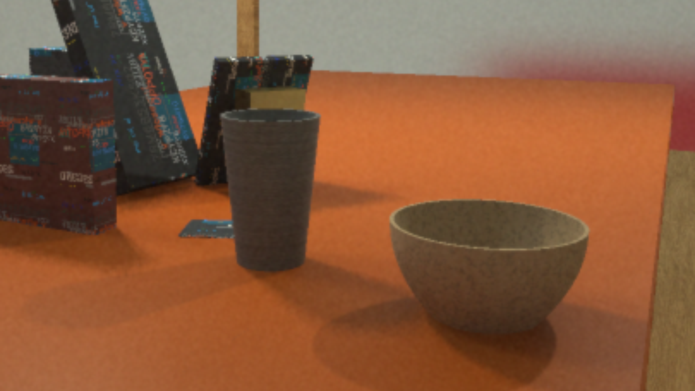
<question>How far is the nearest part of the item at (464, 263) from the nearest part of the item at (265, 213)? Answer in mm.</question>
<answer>around 81 millimetres</answer>
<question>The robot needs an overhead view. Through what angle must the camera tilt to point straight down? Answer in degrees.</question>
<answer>around 77 degrees</answer>
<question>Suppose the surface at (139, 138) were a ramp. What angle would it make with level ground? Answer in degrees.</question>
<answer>around 66 degrees</answer>
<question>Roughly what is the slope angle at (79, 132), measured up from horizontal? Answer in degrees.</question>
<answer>around 90 degrees</answer>
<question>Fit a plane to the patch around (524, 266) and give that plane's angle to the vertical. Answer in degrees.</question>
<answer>around 8 degrees</answer>
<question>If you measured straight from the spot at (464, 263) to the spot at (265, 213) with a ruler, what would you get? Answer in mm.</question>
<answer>around 174 millimetres</answer>
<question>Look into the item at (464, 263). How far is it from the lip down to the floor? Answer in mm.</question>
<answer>around 56 millimetres</answer>
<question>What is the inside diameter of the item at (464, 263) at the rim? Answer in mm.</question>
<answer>around 116 millimetres</answer>
